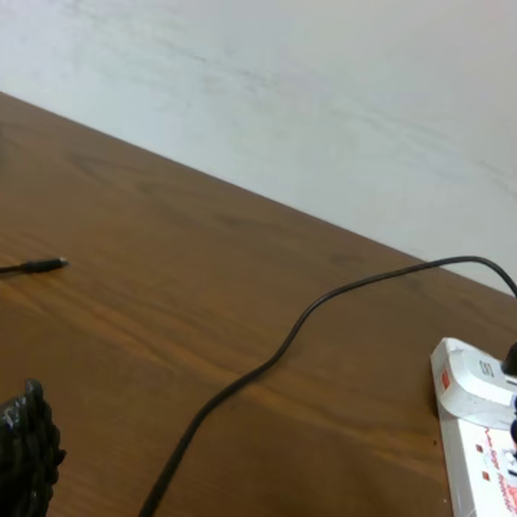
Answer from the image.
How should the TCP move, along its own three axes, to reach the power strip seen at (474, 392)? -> 13.8 centimetres to the right, 14.8 centimetres down and 18.3 centimetres forward
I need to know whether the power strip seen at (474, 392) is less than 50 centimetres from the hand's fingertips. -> yep
